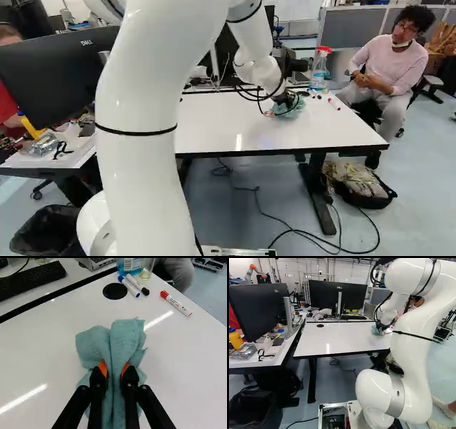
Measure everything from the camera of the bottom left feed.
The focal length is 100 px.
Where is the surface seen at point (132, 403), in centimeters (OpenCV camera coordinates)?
(2.0, 6.3, 9.8)

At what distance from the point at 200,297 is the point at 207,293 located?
17.4 cm

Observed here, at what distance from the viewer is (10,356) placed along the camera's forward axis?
25.5 cm

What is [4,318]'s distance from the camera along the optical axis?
320mm

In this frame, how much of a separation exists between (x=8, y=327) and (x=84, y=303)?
0.814 feet

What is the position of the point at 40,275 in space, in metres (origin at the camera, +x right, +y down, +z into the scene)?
(-0.274, -0.252, 0.362)

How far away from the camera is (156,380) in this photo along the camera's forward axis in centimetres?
22.2

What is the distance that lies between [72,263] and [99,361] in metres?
0.51

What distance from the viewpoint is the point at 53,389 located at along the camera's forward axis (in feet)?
0.71

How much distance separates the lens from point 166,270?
0.95 metres

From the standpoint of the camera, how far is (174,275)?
0.91 meters

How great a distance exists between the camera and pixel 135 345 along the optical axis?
137 mm

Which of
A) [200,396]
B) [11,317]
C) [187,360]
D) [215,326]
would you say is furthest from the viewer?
[11,317]

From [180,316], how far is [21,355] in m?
0.48

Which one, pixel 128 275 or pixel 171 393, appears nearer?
pixel 171 393

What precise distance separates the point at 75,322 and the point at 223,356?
0.42 metres

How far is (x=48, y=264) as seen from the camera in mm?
403

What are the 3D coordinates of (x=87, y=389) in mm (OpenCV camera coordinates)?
(-33, 59, 122)

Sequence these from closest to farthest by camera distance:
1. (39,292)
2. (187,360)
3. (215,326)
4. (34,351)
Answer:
(187,360) → (34,351) → (215,326) → (39,292)

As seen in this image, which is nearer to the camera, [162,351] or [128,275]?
[162,351]

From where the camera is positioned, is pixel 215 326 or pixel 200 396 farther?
pixel 215 326

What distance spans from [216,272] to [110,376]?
281.0 cm

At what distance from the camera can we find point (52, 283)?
381 mm
